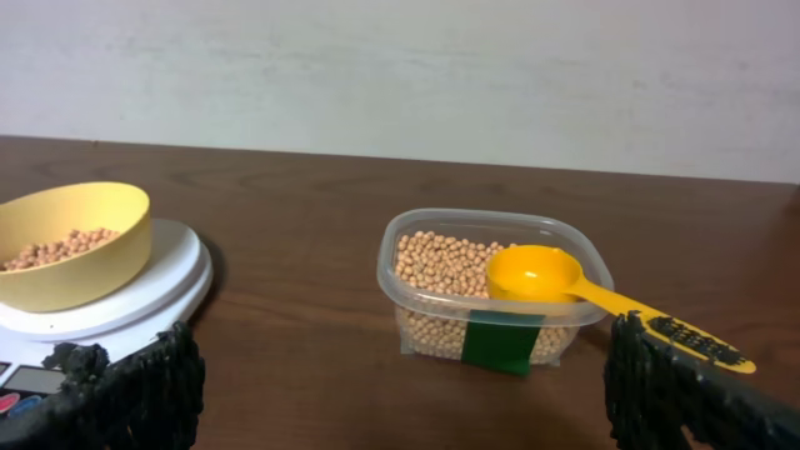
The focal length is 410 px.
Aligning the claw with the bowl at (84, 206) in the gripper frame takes 26.1 cm left and 5.5 cm down.
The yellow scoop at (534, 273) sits 24.1 cm from the gripper's fingertips.
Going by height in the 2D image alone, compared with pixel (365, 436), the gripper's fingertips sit higher.
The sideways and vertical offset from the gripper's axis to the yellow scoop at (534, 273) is 10.5 cm right and 9.3 cm down.
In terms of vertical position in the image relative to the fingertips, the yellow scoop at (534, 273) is further up.
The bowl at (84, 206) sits 35.5 cm from the gripper's fingertips.
